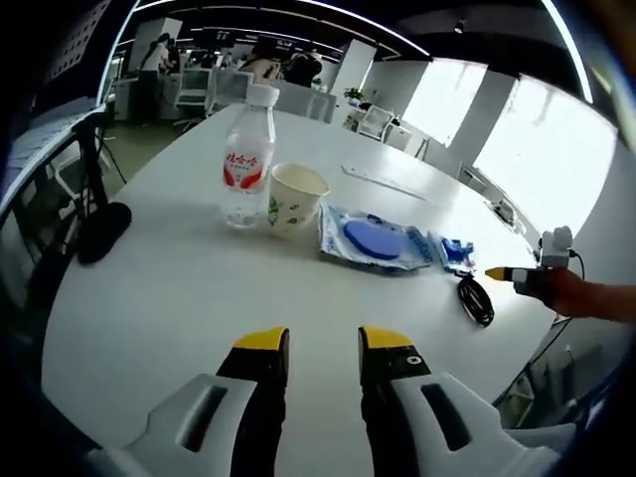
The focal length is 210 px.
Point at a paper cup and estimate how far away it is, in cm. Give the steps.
Pixel: (288, 176)
Endpoints: (270, 199), (318, 203)
Size in the image = √((318 - 270)² + (203 - 199)²) = 48 px
True size ≈ 5.7 cm
Depth = focal length · true size / size in the image = 210 · 5.7 / 48 = 24.9 cm
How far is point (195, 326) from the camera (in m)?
0.151
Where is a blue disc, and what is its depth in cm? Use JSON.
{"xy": [379, 242], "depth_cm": 31.8}
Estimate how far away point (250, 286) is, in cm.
20.5
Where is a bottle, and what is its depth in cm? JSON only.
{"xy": [250, 134], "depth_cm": 18.2}
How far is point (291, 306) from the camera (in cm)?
20.5
